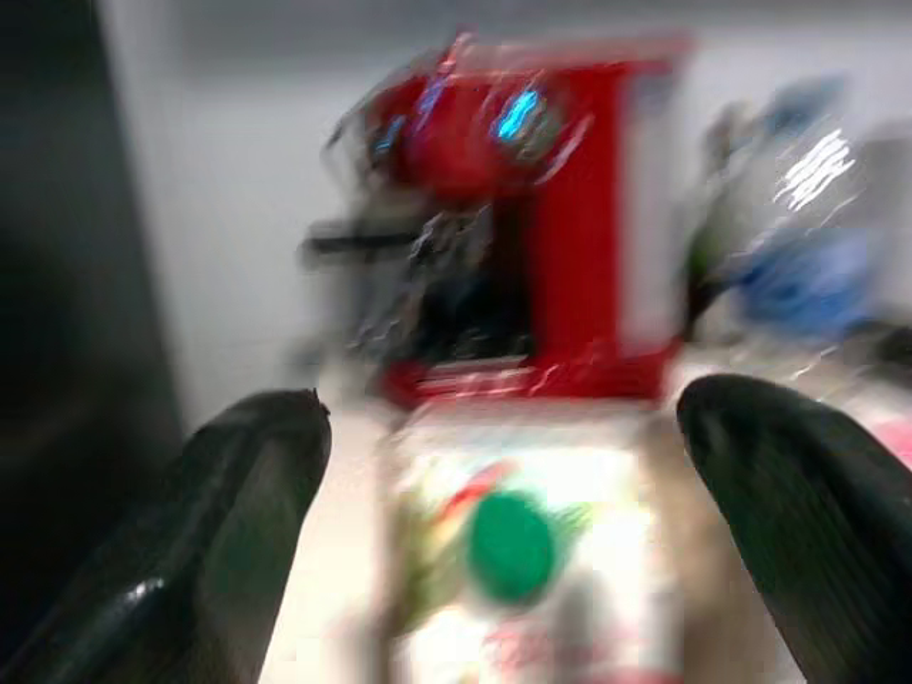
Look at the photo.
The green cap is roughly 1.0 inches across.
